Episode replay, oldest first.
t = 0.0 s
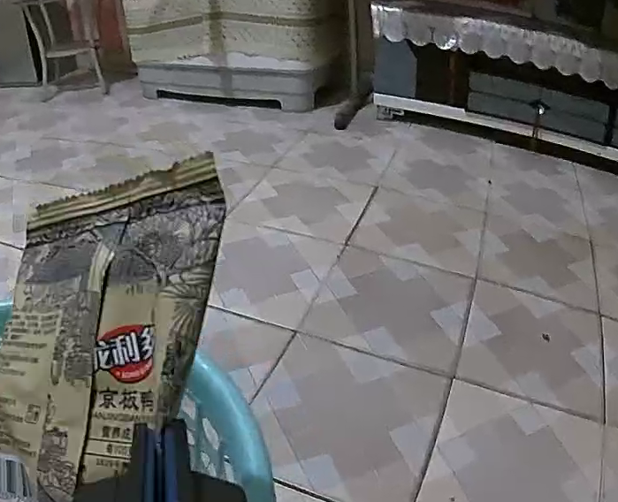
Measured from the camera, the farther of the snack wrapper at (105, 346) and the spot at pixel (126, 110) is the spot at pixel (126, 110).
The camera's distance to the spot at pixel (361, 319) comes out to 1.029 m.
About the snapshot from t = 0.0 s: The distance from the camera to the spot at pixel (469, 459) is 0.773 m.
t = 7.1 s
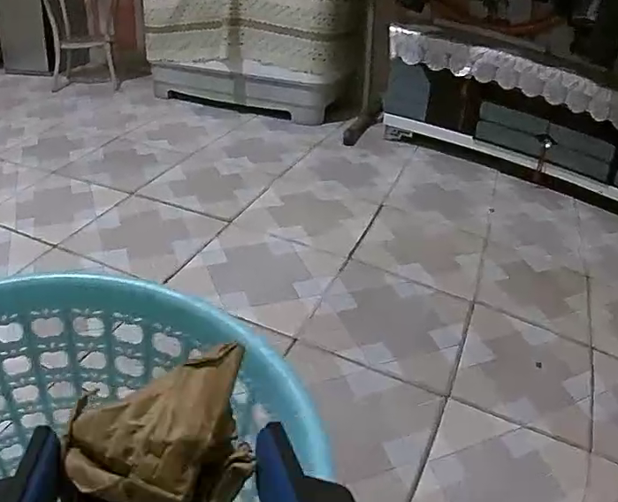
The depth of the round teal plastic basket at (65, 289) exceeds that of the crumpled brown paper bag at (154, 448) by 0.164 m.
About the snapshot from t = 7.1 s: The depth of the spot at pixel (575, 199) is 1.724 m.
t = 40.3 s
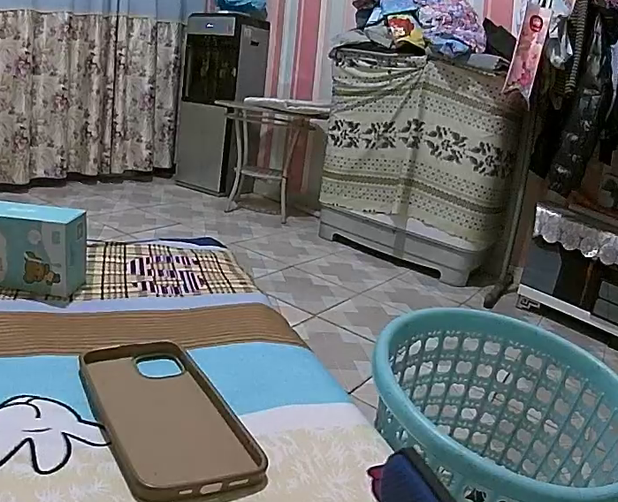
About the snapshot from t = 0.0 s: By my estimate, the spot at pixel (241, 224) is 1.296 m from the camera.
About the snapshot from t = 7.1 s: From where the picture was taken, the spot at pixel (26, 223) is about 1.242 m away.
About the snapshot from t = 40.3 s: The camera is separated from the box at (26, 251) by 0.426 m.
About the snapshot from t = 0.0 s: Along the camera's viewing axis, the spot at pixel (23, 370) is 0.139 m out.
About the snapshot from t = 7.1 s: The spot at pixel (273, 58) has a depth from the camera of 1.853 m.
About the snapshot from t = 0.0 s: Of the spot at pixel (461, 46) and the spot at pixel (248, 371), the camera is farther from the spot at pixel (461, 46).
